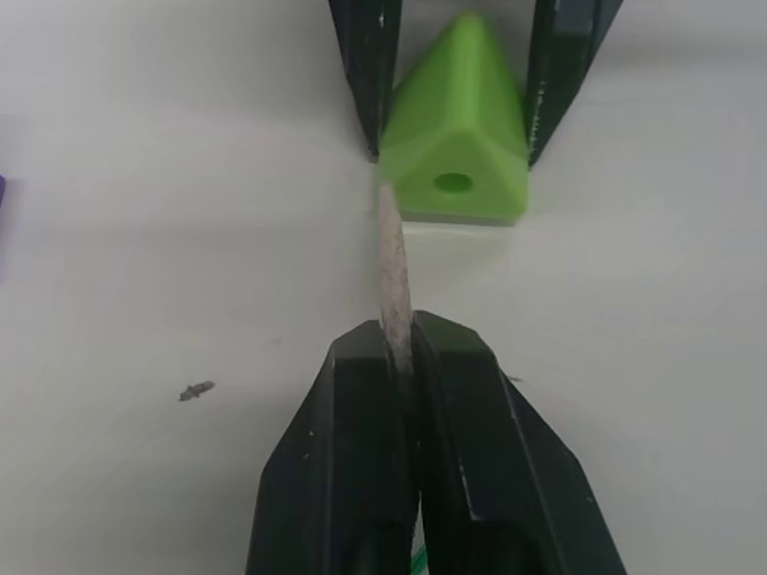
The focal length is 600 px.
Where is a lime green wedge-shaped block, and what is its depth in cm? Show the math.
Position in the image: (453, 158)
Opposite edges: (451, 218), (460, 17)
Apparent size = √((460 − 451)² + (218 − 17)²) = 201 px
True size ≈ 3.9 cm
Distance = focal length × true size / apparent size = 600 × 3.9 / 201 = 11.6 cm
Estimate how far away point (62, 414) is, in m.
0.119
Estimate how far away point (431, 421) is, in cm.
7.1
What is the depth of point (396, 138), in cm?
12.2
